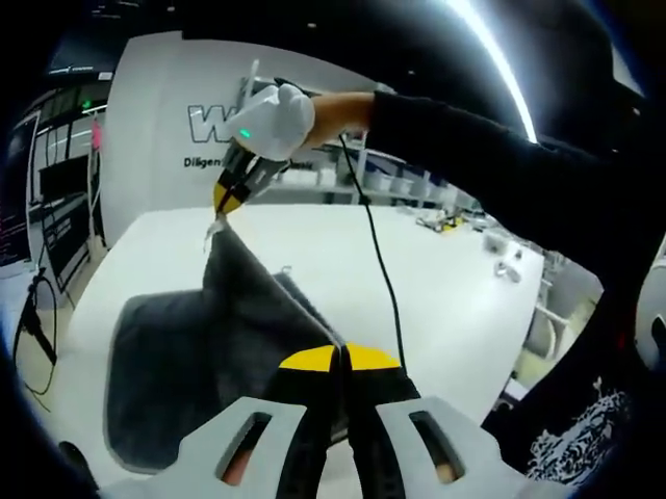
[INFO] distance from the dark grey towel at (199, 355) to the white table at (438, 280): 23.7 in.
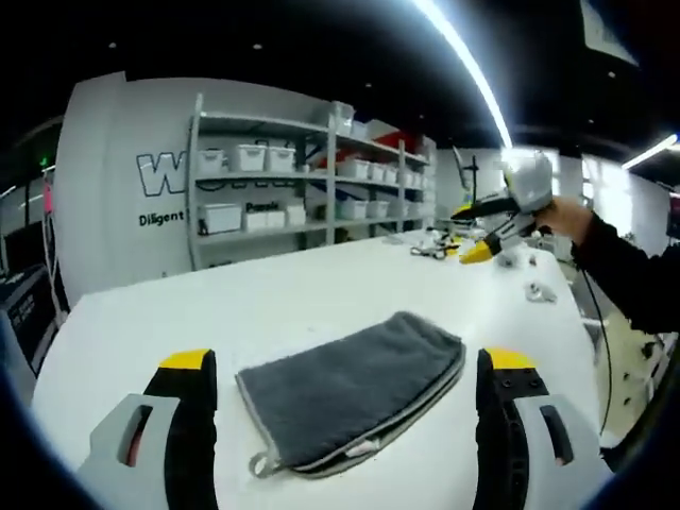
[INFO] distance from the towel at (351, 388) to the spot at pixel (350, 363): 2.2 in.
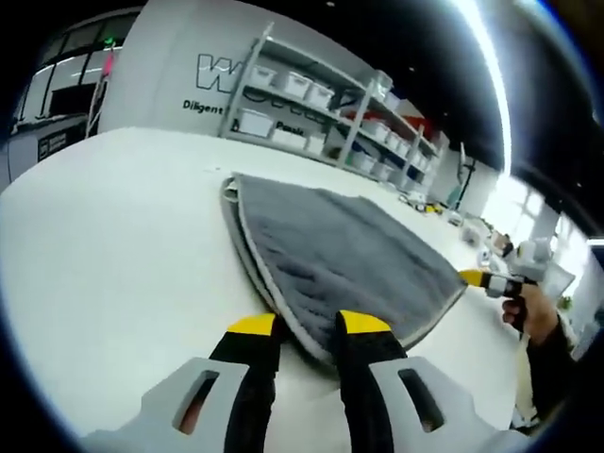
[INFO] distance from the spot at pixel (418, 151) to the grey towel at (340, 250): 159.8 in.
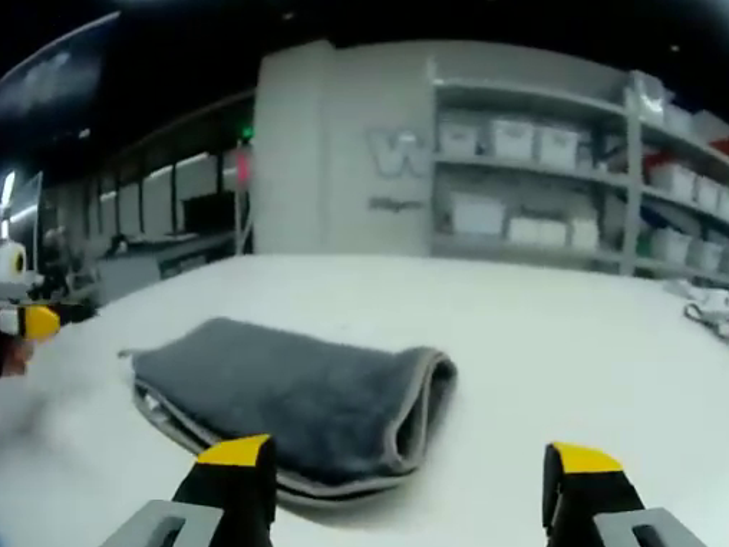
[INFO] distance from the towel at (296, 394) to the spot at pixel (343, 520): 4.5 in.
